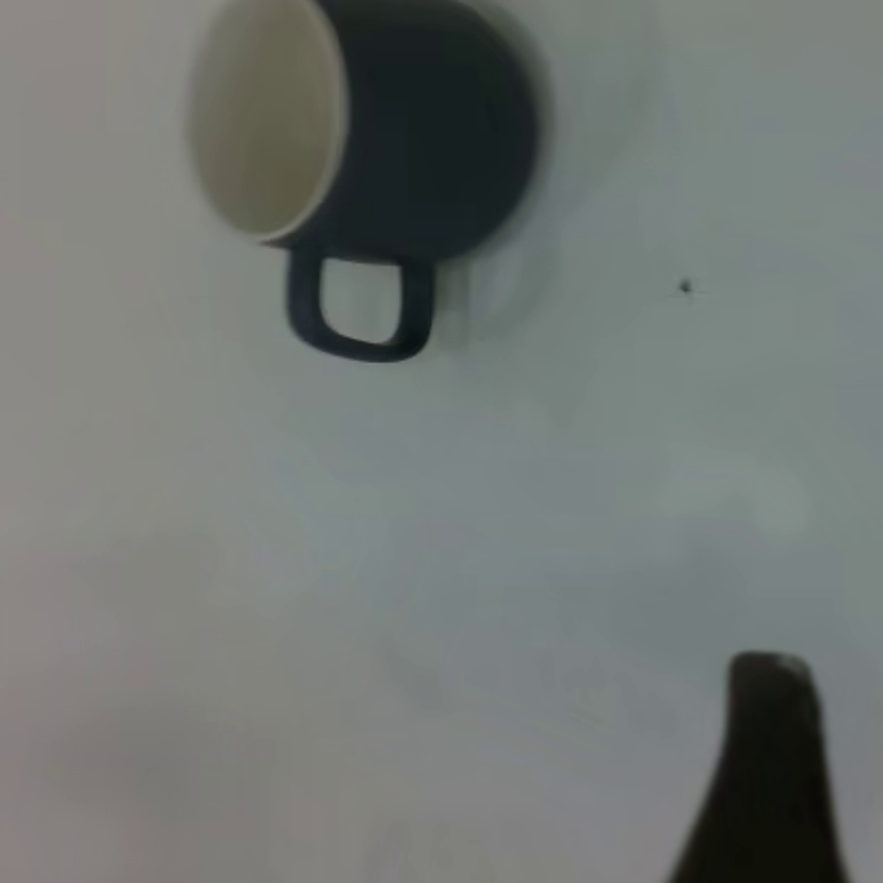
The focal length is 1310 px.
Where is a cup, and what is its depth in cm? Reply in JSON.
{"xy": [363, 115], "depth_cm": 38.6}
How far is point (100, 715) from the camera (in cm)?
64.5
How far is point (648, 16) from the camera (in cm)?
42.3
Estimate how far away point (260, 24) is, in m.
0.407
